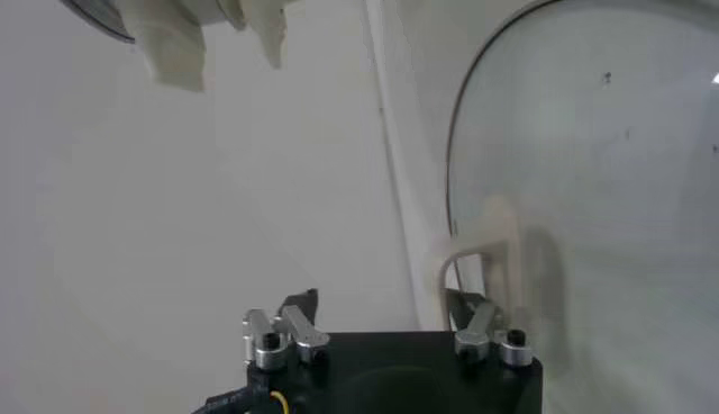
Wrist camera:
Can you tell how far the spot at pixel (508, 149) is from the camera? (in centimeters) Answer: It's about 21.7 centimetres away.
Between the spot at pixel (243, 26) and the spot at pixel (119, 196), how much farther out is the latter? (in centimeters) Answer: My estimate is 27.7 centimetres.
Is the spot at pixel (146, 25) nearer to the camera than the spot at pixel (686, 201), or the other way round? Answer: The spot at pixel (686, 201) is the nearer one.
